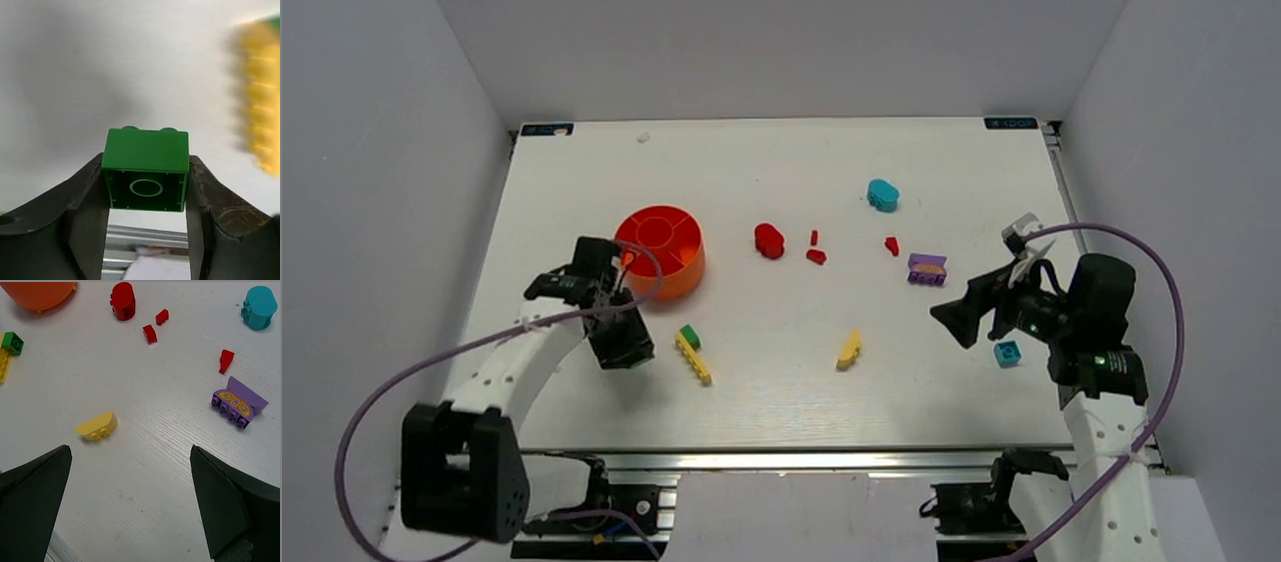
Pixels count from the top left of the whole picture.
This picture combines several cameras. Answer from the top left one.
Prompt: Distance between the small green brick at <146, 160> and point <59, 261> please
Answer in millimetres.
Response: 62 millimetres

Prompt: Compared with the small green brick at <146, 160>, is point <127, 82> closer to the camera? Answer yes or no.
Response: No

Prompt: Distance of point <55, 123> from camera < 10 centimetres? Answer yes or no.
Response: No

